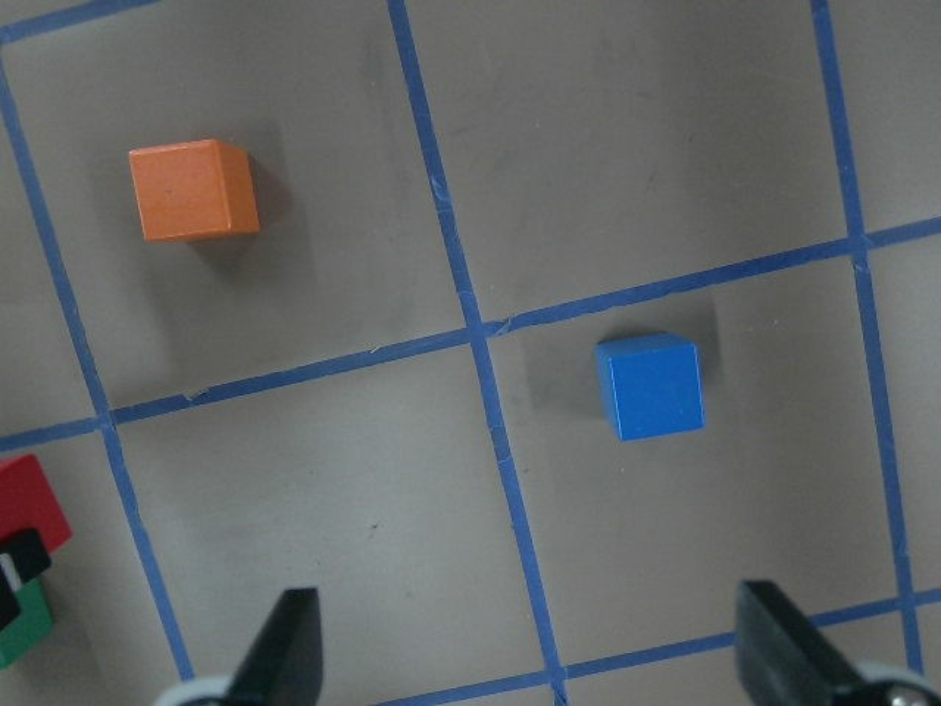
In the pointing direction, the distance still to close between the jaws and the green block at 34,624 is 0.277 m.
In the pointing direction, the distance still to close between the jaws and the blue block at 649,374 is 0.221 m.
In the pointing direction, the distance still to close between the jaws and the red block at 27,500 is 0.175 m.
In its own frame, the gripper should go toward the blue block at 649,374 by 0.085 m right and 0.026 m up.
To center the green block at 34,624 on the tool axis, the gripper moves 0.304 m left and 0.148 m down.
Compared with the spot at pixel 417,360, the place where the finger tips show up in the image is lower.
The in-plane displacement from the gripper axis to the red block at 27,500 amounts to 0.234 m left and 0.031 m down.
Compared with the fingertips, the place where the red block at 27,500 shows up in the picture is higher.
